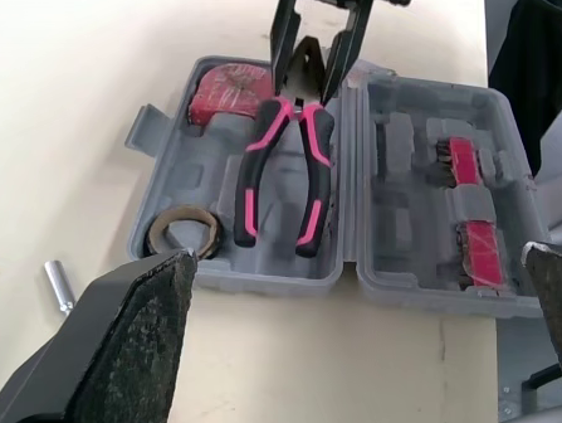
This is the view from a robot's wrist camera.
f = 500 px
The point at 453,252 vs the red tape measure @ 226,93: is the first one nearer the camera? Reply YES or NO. YES.
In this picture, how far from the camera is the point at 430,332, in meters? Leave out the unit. 0.268
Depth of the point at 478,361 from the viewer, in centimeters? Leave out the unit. 25.7
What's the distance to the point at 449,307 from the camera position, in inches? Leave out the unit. 10.5
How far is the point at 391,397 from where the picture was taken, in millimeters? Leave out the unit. 247
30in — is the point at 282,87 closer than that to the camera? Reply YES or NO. YES.
